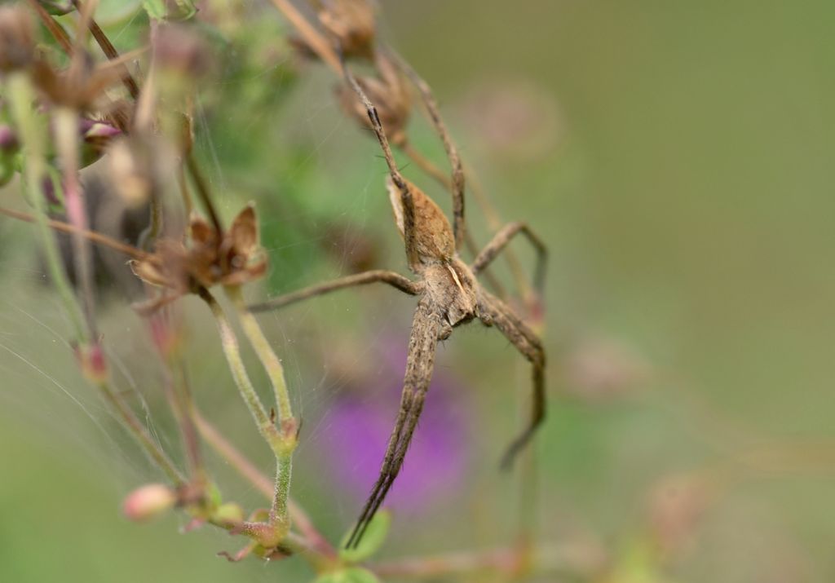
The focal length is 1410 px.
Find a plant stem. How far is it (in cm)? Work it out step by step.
Position in the image: (36, 196)
Edge pixels: (13, 72), (78, 341)
Size in pixels = sqrt((78 - 13)^2 + (341 - 72)^2) = 277 px
True size: about 1.9 cm
Depth = focal length * true size / size in pixels = 1410 * 1.9 / 277 = 9.7 cm
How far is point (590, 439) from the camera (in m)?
0.191
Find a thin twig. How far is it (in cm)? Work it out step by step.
Position in the image: (76, 208)
Edge pixels: (63, 106), (93, 337)
Size in pixels = sqrt((93 - 63)^2 + (337 - 106)^2) = 233 px
True size: about 1.6 cm
Depth = focal length * true size / size in pixels = 1410 * 1.6 / 233 = 9.7 cm
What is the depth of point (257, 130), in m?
0.129
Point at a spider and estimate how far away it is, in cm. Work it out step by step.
Position in the image: (437, 295)
Edge pixels: (360, 539), (404, 61)
Size in pixels = sqrt((404 - 360)^2 + (539 - 61)^2) = 480 px
True size: about 4.1 cm
Depth = focal length * true size / size in pixels = 1410 * 4.1 / 480 = 12.0 cm
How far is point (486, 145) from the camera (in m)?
0.188
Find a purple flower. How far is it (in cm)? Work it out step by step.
Position in the image: (376, 425)
Edge pixels: (331, 405), (466, 467)
Size in pixels = sqrt((466 - 331)^2 + (467 - 405)^2) = 149 px
True size: about 1.5 cm
Depth = focal length * true size / size in pixels = 1410 * 1.5 / 149 = 14.2 cm
